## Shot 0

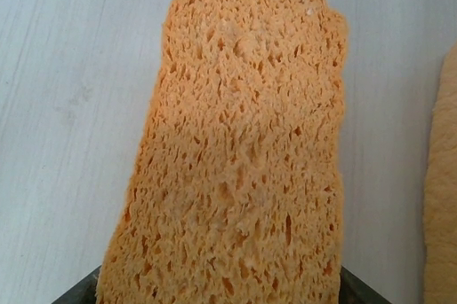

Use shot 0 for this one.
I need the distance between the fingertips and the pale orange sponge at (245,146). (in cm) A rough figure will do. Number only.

4

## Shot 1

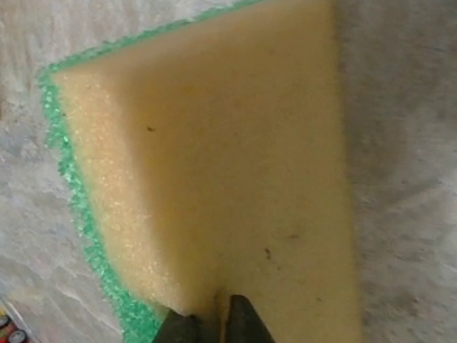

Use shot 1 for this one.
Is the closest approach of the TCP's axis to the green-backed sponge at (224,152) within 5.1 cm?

yep

